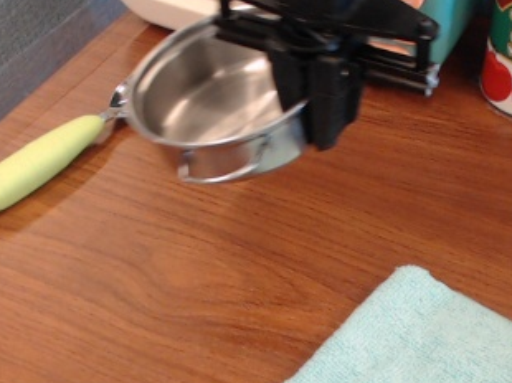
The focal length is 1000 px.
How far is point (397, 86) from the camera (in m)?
0.408
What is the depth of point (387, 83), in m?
0.409
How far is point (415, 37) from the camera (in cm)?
38.5
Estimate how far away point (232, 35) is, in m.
0.431
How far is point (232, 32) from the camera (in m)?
0.430
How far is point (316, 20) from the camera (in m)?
0.394
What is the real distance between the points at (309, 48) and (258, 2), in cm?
2.8
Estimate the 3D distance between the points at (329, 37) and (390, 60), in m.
0.030
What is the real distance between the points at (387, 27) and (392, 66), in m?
0.018
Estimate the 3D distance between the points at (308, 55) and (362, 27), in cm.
3.6
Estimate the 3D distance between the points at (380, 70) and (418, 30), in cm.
2.5
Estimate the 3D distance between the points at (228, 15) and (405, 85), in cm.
8.5
